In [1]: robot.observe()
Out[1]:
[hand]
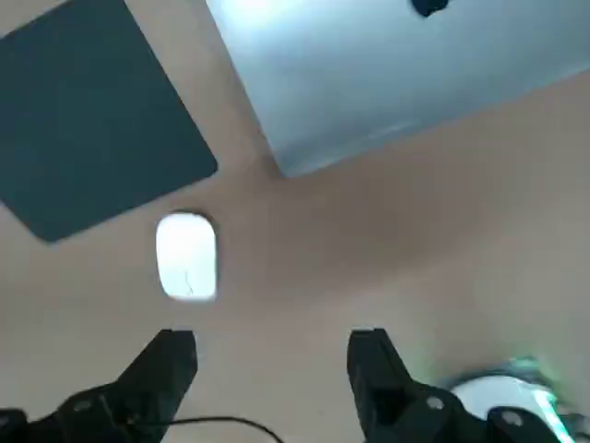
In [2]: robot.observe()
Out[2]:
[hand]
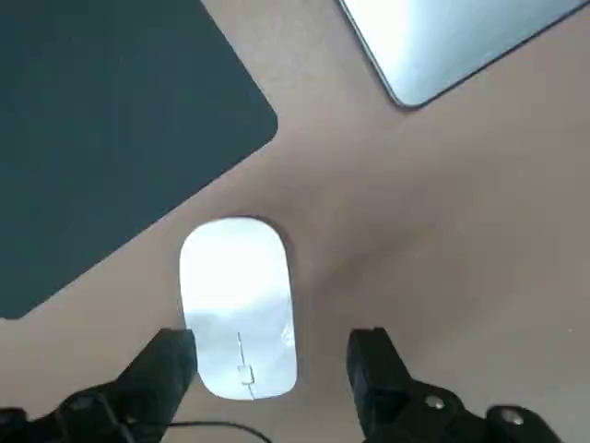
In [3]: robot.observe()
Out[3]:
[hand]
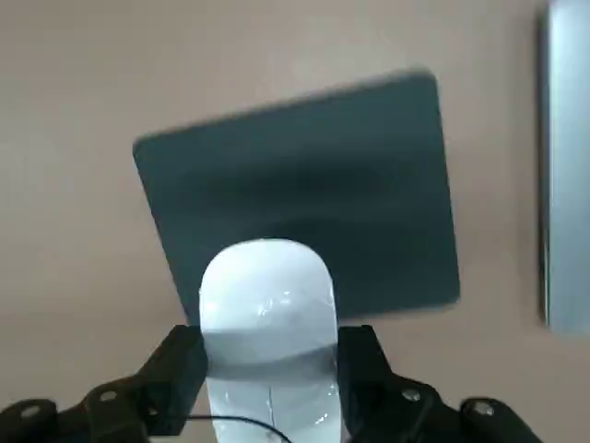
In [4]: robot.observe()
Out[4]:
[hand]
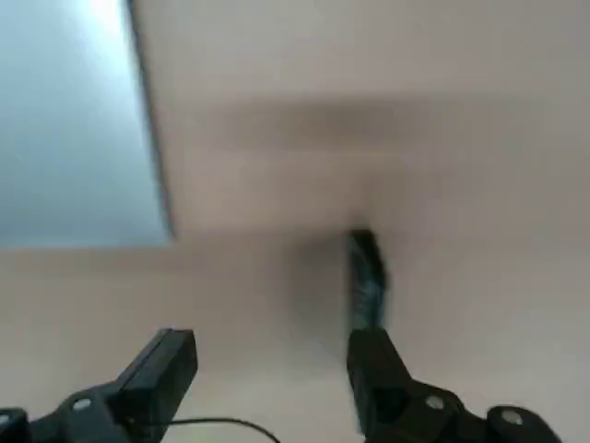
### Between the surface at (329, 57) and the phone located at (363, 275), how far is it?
14.7 centimeters

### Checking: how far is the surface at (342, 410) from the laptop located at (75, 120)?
36.3 centimeters

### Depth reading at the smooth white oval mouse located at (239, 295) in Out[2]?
19.3 centimeters

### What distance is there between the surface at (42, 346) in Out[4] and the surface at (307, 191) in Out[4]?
29.6 centimeters

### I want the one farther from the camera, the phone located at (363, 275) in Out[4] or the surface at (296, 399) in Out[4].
the surface at (296, 399) in Out[4]

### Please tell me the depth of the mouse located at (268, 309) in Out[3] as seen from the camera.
13.7 centimeters

